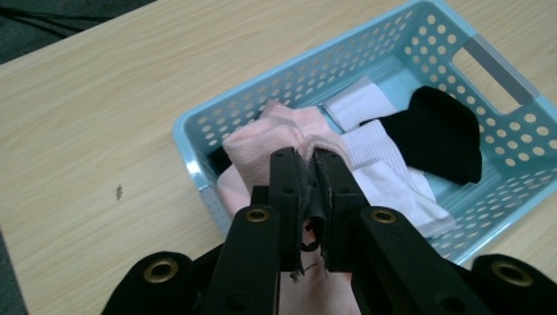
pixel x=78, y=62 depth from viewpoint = 0.344m
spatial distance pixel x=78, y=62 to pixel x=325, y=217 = 0.389m
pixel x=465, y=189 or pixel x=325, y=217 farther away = Pixel x=465, y=189
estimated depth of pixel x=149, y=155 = 0.310m
